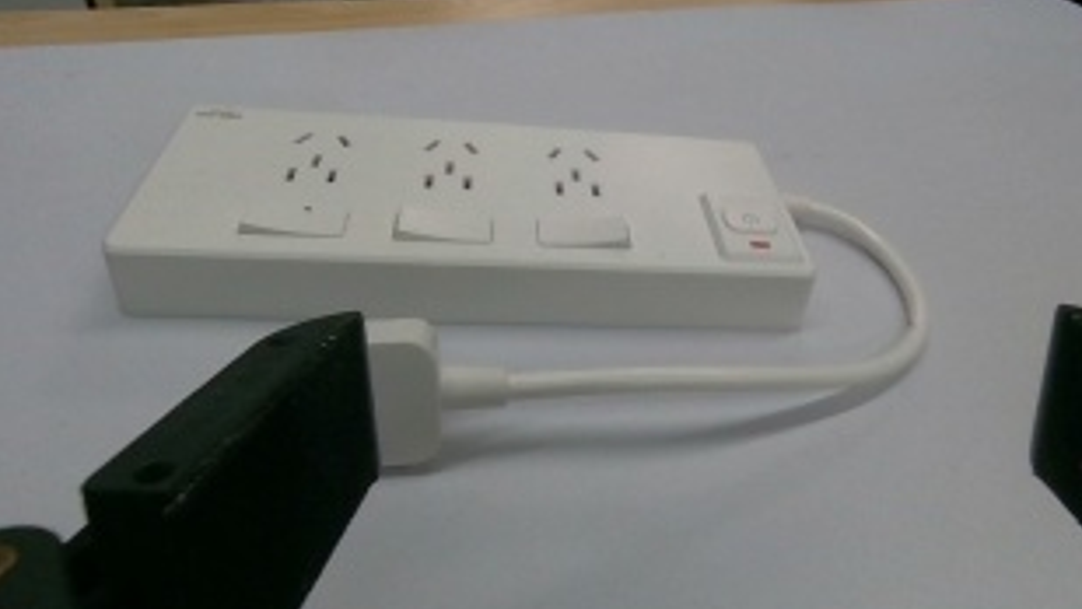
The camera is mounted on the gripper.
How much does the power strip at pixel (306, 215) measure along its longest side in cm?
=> Maybe 21 cm.
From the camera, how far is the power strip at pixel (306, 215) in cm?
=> 23 cm from the camera.
